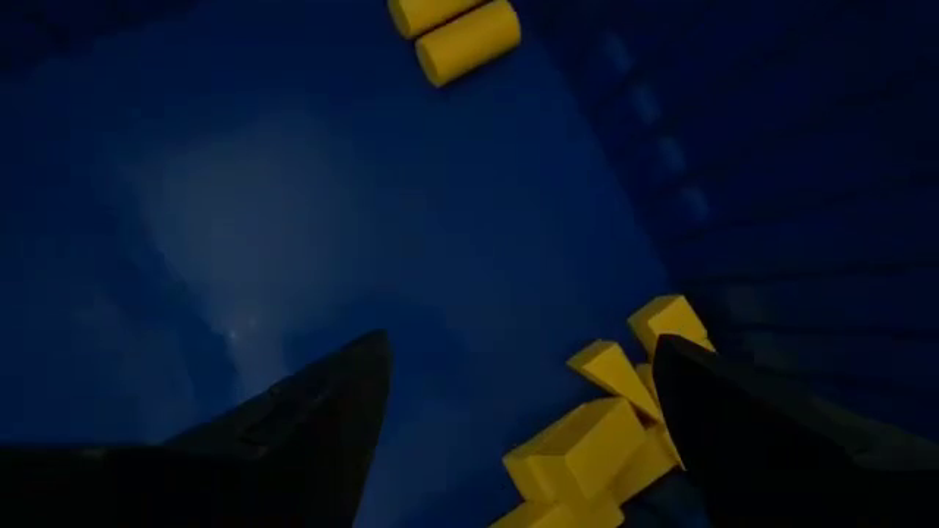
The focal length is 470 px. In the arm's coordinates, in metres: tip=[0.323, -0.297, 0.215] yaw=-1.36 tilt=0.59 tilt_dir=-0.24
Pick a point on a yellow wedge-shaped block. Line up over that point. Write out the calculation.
Yellow wedge-shaped block: pixel (584, 452)
Spot straight below the gripper: (406, 345)
Offset right in the picture ≈ 0.091 m
Offset up in the picture ≈ -0.056 m
Picture right, in the arm's axes = (cos(yaw), sin(yaw)) = (cos(-1.36), sin(-1.36)) = (0.209, -0.978)
Picture up, in the arm's axes = (-sin(yaw), cos(yaw)) = (0.978, 0.209)
Move = offset right × picture right + offset up × picture up = 0.091 × (0.209, -0.978) + (-0.056) × (0.978, 0.209) = (-0.036, -0.101) m
New position = tip + move = (0.323, -0.297) + (-0.036, -0.101) = (0.287, -0.398) m
Length of the move = √((-0.036)² + (-0.101)²) = 0.107 m
Lined up already (within 0.02 m)? 0.107 ≥ 0.02, so no
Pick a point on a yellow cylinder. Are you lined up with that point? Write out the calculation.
Yellow cylinder: pixel (480, 35)
Spot straight below the gripper: (406, 345)
Offset right in the picture ≈ 0.031 m
Offset up in the picture ≈ 0.180 m
Picture right, in the arm's axes = (cos(yaw), sin(yaw)) = (cos(-1.36), sin(-1.36)) = (0.209, -0.978)
Picture up, in the arm's axes = (-sin(yaw), cos(yaw)) = (0.978, 0.209)
Move = offset right × picture right + offset up × picture up = 0.031 × (0.209, -0.978) + 0.180 × (0.978, 0.209) = (0.183, 0.007) m
New position = tip + move = (0.323, -0.297) + (0.183, 0.007) = (0.506, -0.290) m
Length of the move = √(0.183² + 0.007²) = 0.183 m
Lined up (within 0.02 m)? 0.183 ≥ 0.02, so no
